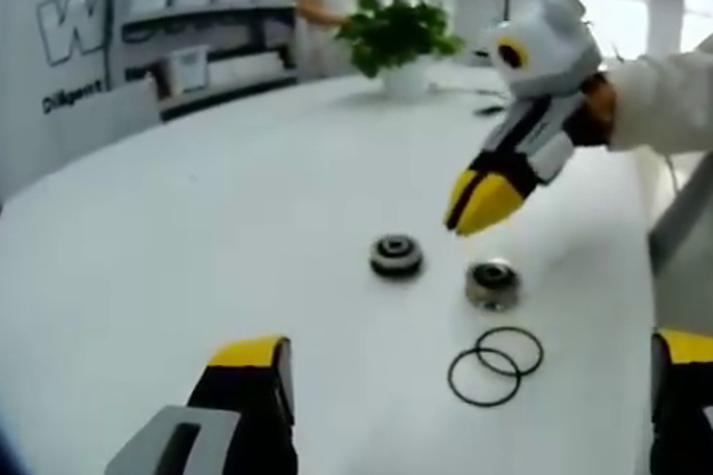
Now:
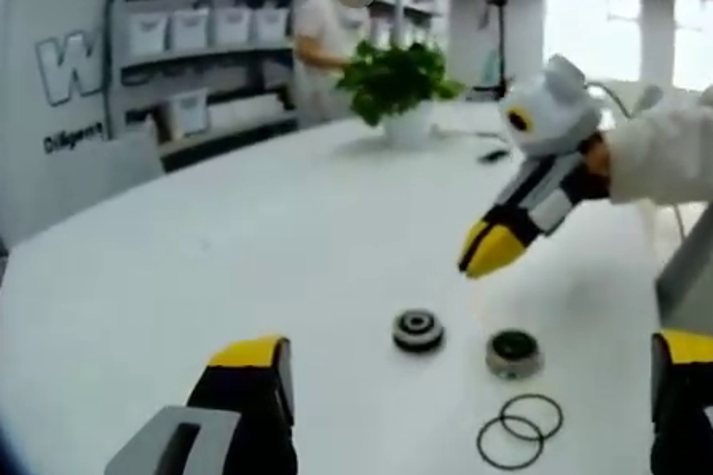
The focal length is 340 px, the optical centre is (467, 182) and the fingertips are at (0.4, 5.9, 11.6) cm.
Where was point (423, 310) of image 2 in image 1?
[403, 235]
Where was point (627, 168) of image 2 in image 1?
[634, 109]
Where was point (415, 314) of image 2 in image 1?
[394, 239]
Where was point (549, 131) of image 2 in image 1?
[547, 67]
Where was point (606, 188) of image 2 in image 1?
[605, 135]
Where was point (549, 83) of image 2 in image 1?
[547, 14]
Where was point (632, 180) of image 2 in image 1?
[639, 123]
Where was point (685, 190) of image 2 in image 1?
[690, 138]
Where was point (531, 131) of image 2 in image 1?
[526, 67]
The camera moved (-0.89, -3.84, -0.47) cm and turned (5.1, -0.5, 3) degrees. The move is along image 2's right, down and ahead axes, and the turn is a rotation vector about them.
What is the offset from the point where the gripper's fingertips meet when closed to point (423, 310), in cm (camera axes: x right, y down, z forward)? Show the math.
Same point in image 1: (403, 235)
Lens distortion: too large to triangulate
Depth ≈ 27.8 cm
Right of the camera ≈ -3.7 cm
Down from the camera ≈ 11.1 cm
Offset = (right, down, depth) - fingertips = (-3.7, 11.1, 27.8) - (0.4, 5.9, 11.6) = (-4.1, 5.2, 16.2) cm
Between the fingers? no
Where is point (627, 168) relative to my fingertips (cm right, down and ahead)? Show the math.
Same point in image 1: (634, 109)
Lens distortion: too large to triangulate
Depth ≈ 28.4 cm
Right of the camera ≈ 14.6 cm
Down from the camera ≈ -1.3 cm
Offset = (right, down, depth) - fingertips = (14.6, -1.3, 28.4) - (0.4, 5.9, 11.6) = (14.2, -7.2, 16.8) cm
Between the fingers? no
